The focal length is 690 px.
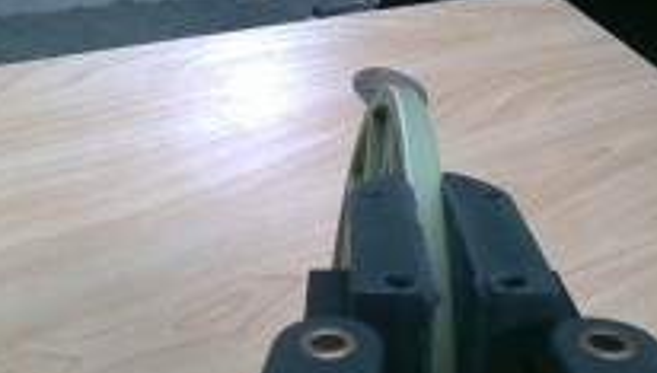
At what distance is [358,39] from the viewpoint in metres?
0.473

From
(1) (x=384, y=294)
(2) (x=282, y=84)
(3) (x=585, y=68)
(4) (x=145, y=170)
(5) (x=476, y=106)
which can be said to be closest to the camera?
(1) (x=384, y=294)

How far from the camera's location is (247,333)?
0.287 m

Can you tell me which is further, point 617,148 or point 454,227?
point 617,148

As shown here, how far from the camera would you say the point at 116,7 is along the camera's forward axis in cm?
145.2

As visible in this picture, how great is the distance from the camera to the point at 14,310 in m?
0.272

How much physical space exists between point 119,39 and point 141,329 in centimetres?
120.1

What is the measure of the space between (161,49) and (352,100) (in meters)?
0.118

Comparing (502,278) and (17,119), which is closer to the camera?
(502,278)

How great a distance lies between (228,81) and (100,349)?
0.188 meters

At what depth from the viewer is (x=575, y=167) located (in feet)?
1.393

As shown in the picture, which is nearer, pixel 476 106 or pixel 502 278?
pixel 502 278

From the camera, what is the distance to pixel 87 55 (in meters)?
0.395

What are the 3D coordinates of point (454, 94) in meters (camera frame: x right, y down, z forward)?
(0.083, -0.060, 0.453)

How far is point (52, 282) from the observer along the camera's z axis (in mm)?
284

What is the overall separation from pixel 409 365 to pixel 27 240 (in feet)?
0.844

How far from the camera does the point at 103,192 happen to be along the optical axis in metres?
0.324

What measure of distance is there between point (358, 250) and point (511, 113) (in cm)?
38.6

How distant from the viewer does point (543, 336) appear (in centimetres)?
7.6

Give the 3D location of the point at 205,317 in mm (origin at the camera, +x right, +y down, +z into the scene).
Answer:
(-51, 54, 288)

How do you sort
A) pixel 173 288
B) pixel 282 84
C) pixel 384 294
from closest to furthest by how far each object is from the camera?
pixel 384 294, pixel 173 288, pixel 282 84

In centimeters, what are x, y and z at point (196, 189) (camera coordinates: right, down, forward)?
(-6.4, 0.2, 34.0)
